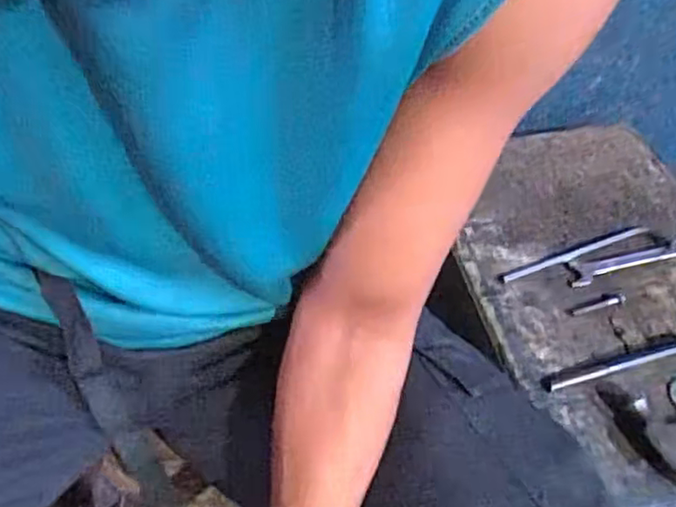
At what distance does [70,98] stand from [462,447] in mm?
314

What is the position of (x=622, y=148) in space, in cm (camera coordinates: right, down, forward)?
(37.6, -13.9, 83.8)

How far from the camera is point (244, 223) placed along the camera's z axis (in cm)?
34.9

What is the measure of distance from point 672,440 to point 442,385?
0.248 m

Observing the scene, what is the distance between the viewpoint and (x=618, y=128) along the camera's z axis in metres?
0.863

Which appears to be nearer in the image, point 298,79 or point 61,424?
point 298,79

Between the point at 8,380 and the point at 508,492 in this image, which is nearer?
the point at 508,492

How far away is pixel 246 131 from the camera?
286 millimetres

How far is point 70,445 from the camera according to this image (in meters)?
0.466

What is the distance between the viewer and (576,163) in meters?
0.814

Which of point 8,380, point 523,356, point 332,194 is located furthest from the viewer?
point 523,356

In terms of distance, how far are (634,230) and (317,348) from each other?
50.1 cm

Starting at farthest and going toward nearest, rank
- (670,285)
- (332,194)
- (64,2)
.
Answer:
(670,285) → (332,194) → (64,2)

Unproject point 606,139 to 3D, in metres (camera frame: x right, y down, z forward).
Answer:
(0.361, -0.153, 0.852)

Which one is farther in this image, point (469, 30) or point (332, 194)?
point (332, 194)

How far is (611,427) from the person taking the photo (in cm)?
56.4

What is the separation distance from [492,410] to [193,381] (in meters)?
0.215

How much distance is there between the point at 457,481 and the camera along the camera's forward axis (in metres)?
0.408

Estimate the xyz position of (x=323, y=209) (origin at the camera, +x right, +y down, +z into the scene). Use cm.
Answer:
(-0.8, -2.3, 32.3)

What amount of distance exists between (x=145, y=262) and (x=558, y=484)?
29.5 centimetres

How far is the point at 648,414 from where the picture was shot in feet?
1.843

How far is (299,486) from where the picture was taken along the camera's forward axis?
40.4cm

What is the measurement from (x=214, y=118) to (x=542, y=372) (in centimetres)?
44.0
